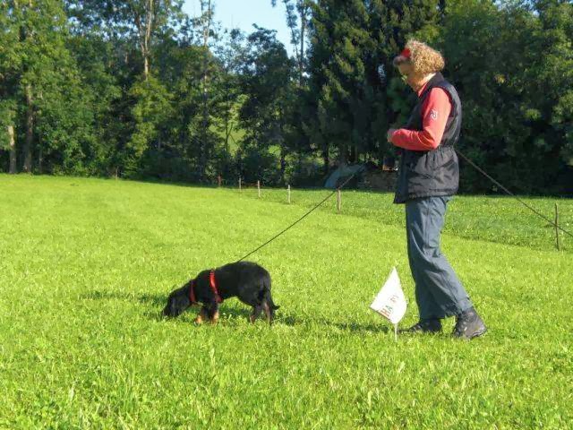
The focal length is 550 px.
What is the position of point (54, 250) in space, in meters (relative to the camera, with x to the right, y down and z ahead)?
(-4.45, 0.68, 10.59)

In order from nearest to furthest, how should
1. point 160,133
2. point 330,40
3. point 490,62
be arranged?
1. point 490,62
2. point 330,40
3. point 160,133

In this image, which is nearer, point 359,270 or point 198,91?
point 359,270

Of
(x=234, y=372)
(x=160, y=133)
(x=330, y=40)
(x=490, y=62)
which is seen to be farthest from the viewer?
(x=160, y=133)

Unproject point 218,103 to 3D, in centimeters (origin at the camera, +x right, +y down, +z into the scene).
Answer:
(-660, -1074, 5334)

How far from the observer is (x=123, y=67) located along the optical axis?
53.8 m

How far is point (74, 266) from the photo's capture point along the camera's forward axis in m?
8.88

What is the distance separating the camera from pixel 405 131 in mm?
4613

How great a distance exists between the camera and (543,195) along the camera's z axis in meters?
33.5

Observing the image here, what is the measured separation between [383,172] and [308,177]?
29.6ft

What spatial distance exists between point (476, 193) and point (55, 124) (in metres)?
35.5

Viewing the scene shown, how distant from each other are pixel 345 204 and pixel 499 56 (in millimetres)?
16203

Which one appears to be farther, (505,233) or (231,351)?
(505,233)

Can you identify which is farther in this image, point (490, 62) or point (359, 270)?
point (490, 62)

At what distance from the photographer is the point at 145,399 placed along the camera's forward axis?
3.34m

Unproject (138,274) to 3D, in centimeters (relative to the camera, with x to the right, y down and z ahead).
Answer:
(-219, 88, 816)

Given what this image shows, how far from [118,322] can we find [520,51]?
3321cm

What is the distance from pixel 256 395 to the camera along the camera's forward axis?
343 cm

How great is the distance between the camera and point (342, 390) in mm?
3523

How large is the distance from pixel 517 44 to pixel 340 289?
30701mm

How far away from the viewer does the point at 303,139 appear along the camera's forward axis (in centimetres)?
4475

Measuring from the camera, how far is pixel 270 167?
49.7m

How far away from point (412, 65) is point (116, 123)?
51288 millimetres
